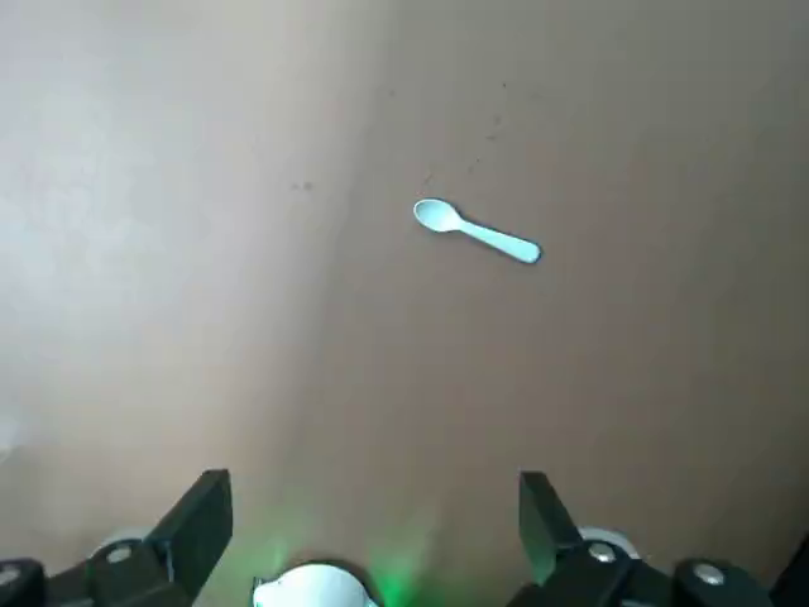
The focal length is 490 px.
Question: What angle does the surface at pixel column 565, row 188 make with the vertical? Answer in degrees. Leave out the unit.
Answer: 90

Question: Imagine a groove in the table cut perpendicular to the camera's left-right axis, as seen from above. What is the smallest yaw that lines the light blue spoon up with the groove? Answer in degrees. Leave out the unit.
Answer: 61

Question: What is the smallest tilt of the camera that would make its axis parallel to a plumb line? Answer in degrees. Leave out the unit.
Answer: 17

